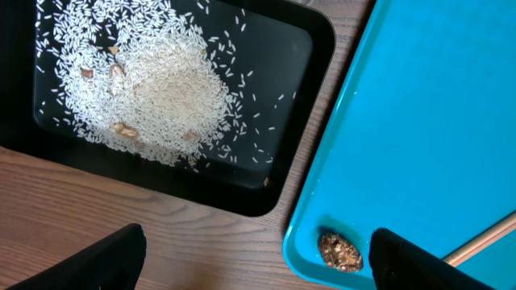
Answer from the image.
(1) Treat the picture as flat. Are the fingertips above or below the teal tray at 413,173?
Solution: below
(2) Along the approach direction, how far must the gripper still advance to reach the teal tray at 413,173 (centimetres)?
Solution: 16.2 cm
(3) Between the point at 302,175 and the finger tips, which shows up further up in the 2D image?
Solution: the point at 302,175
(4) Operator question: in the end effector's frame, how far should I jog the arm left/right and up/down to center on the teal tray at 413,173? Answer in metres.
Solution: 0.162 m to the right, 0.074 m down
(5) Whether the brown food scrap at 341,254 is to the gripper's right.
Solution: yes
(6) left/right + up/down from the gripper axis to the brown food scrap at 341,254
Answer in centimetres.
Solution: 8.8 cm to the right, 15.3 cm down
